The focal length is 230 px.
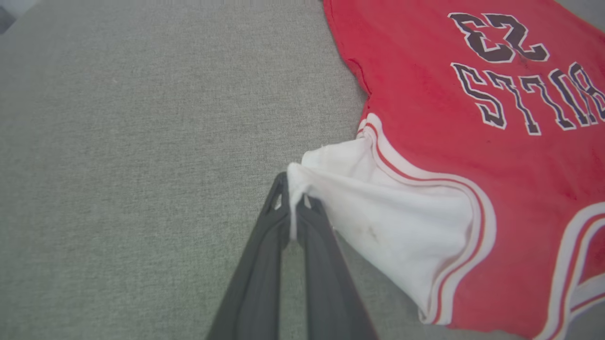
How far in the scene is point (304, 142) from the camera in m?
0.17

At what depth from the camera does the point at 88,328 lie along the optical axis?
0.12 metres

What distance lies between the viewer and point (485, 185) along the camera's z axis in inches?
5.87

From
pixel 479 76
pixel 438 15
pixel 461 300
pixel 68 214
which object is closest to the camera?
pixel 461 300

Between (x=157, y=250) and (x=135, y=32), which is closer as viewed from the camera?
(x=157, y=250)

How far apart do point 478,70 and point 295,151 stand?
0.609ft

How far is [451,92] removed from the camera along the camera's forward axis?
0.620ft

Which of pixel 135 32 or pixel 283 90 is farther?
pixel 135 32

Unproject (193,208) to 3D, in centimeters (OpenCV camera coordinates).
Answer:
(-6.7, 2.9, 14.5)

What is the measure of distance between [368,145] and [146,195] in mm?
149

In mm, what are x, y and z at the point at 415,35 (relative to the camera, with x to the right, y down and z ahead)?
(112, -124, 222)

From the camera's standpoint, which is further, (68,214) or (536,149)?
(536,149)

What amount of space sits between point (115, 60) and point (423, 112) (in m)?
0.27

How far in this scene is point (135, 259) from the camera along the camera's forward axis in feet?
0.43

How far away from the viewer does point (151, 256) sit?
0.438 feet

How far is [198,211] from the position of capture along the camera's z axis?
0.14m

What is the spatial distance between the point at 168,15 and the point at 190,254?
9.77 inches

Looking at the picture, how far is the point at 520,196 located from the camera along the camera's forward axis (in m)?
0.15

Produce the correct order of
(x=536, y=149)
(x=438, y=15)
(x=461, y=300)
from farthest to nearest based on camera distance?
(x=438, y=15) > (x=536, y=149) > (x=461, y=300)

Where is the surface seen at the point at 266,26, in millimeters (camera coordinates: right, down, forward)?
(-34, -136, 229)

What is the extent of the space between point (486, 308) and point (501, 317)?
10mm

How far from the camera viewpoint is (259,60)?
203mm

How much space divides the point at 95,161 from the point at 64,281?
77mm
